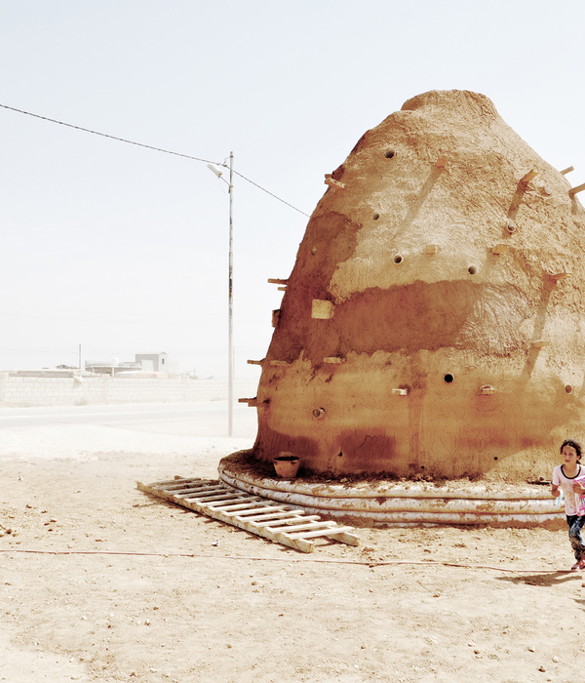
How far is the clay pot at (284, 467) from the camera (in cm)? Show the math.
Opposite edges: (273, 463), (299, 463)
Real size ≈ 29.9 cm
Size in the image = 299 - 273 = 26 px
Focal length ≈ 600 px
Distance = focal length × real size / size in the image = 600 × 29.9 / 26 = 690.0 cm
